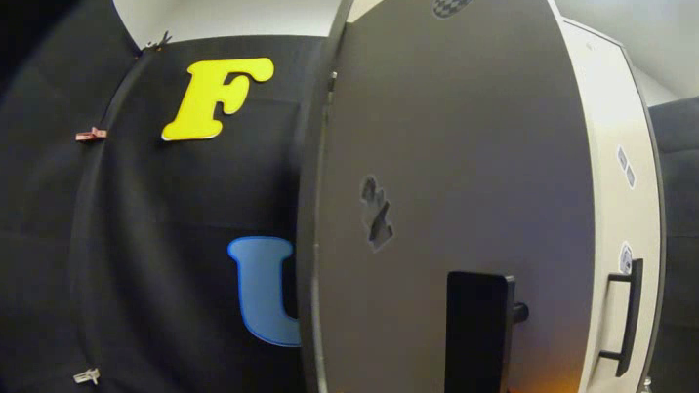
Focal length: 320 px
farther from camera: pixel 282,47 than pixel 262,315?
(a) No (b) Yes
(b)
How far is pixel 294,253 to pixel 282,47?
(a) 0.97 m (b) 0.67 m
(b)
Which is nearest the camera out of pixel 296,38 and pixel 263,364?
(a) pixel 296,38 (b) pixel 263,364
(b)
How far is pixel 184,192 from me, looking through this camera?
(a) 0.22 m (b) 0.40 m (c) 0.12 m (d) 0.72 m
(d)
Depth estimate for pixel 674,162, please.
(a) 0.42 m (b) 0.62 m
(b)
